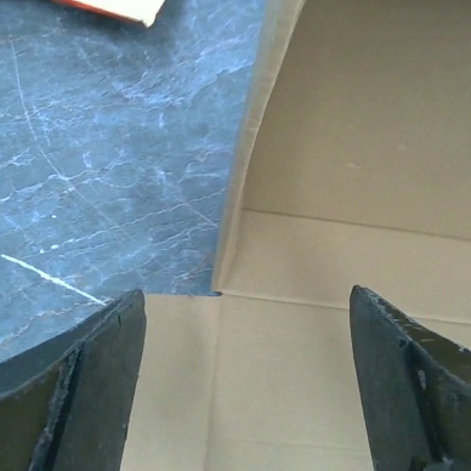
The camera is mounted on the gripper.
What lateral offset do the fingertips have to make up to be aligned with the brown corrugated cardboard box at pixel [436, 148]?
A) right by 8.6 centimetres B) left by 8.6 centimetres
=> A
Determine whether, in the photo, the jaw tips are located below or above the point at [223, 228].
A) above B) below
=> B
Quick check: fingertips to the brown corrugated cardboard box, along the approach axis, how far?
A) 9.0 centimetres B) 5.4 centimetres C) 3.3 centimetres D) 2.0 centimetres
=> A
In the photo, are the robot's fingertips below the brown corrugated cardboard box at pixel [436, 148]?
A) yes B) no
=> A
